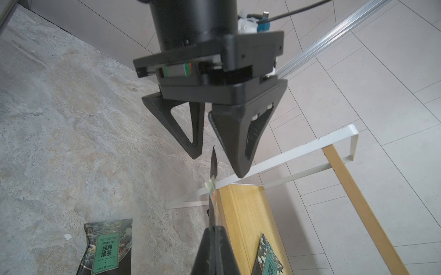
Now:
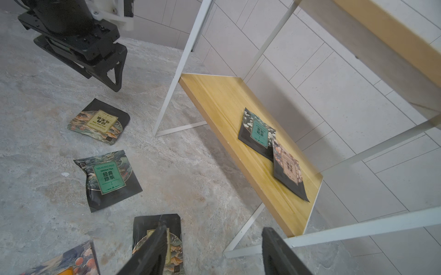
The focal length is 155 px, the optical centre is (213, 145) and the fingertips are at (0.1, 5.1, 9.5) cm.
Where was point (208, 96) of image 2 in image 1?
[235, 214]
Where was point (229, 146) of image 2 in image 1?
out of view
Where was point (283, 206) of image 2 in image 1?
out of view
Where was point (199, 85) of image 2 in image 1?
[231, 199]
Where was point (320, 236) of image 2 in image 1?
out of view
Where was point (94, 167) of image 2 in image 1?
[99, 238]
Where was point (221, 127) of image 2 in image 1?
[239, 261]
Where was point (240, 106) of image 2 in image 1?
[258, 228]
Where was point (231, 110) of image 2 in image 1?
[250, 235]
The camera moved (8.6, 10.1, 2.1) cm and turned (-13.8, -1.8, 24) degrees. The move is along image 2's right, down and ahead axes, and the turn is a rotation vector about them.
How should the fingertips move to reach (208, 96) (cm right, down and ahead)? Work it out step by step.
Match in image 1: (235, 214)
Lens distortion: small, but non-square pixels can throw off triangulation
Depth ≈ 27.2 cm
Right of the camera ≈ -1.0 cm
Down from the camera ≈ -8.1 cm
From the fingertips = (right, down, depth) - fingertips = (-1.0, -8.1, 27.2) - (0.1, 5.1, 9.5) = (-1.1, -13.2, 17.7) cm
Between the fingers? no
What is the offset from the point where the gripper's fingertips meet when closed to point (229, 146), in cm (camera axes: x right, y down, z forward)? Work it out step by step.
Match in image 1: out of view, so can't triangulate
Depth ≈ 22.7 cm
Right of the camera = (x - centre x) * depth / focal length = (229 - 213) * 22.7 / 155 = 2.3 cm
Down from the camera = (y - centre y) * depth / focal length = (146 - 145) * 22.7 / 155 = 0.1 cm
From the fingertips = (right, down, depth) - fingertips = (2.3, 0.1, 22.7) - (0.1, 5.1, 9.5) = (2.2, -5.0, 13.2) cm
Between the fingers? no
